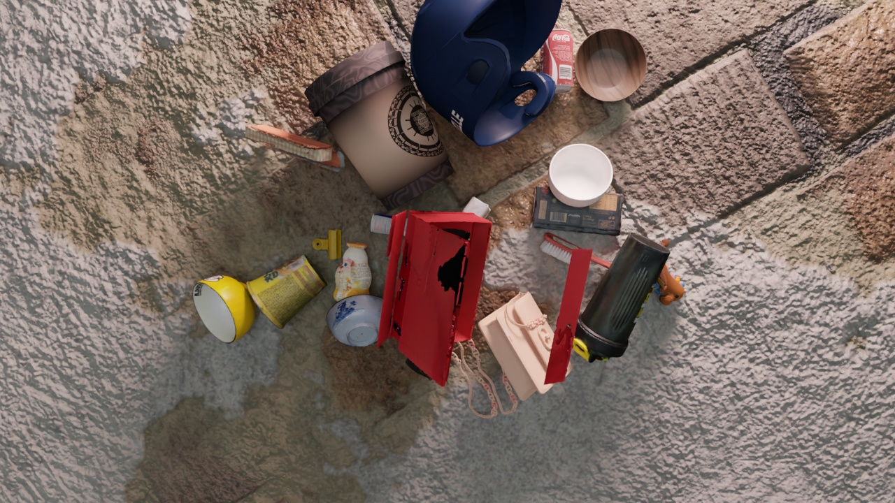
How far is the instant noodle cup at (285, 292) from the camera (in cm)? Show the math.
Edges: (259, 308), (313, 268)
Real span across the view ≈ 11.6 cm
Span in pixels = √((313 − 259)² + (308 − 268)²) = 67 px
Focal length ≈ 640 px
Distance = focal length × real span / span in pixels = 640 × 11.6 / 67 = 110.8 cm
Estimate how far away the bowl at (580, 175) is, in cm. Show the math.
Edges: (548, 175), (613, 175)
Real span across the view ≈ 10.8 cm
Span in pixels = 613 − 548 = 65 px
Distance = focal length × real span / span in pixels = 640 × 10.8 / 65 = 106.3 cm
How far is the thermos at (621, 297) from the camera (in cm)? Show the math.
Edges: (646, 238), (588, 361)
Real span across the view ≈ 22.5 cm
Span in pixels = √((646 − 588)² + (361 − 238)²) = 136 px
Distance = focal length × real span / span in pixels = 640 × 22.5 / 136 = 105.9 cm
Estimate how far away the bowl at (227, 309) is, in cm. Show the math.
Edges: (225, 275), (225, 342)
Real span across the view ≈ 11.5 cm
Span in pixels = 342 − 275 = 67 px
Distance = focal length × real span / span in pixels = 640 × 11.5 / 67 = 109.9 cm
